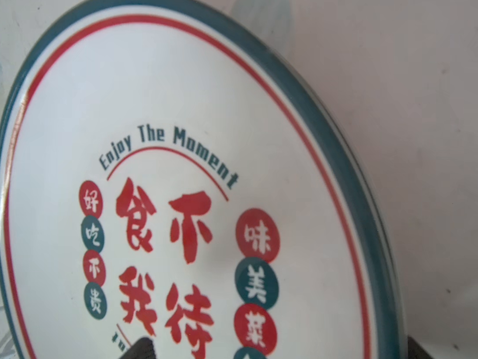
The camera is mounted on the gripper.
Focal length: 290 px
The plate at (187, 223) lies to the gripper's left.
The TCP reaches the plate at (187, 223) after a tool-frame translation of 1.3 inches left, 0.9 inches up and 1.4 inches forward.
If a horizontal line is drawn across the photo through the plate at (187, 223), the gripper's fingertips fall below it.
